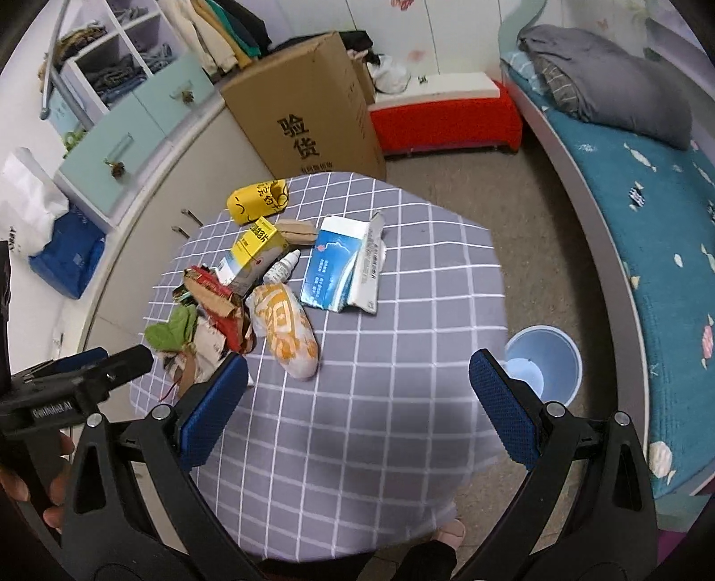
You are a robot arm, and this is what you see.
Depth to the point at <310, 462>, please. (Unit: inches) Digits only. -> 8.7
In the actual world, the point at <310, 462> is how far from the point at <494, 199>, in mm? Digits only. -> 1275
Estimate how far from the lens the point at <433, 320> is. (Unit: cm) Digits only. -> 26.0
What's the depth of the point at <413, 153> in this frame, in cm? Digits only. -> 147.6
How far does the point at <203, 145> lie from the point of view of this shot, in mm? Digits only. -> 784
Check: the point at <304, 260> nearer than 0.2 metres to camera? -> no
